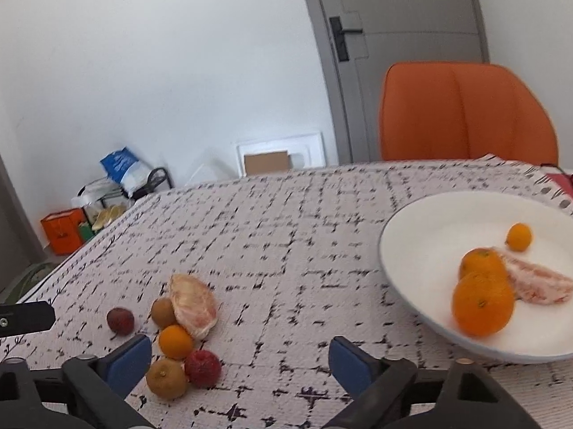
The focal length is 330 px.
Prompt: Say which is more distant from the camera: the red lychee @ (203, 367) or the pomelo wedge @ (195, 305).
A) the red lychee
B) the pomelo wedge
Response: B

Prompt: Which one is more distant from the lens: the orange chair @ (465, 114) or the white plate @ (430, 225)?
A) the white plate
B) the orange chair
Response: B

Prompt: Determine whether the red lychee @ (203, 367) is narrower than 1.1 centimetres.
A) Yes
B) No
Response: B

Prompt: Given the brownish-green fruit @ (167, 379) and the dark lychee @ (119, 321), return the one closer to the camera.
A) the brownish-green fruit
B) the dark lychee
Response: A

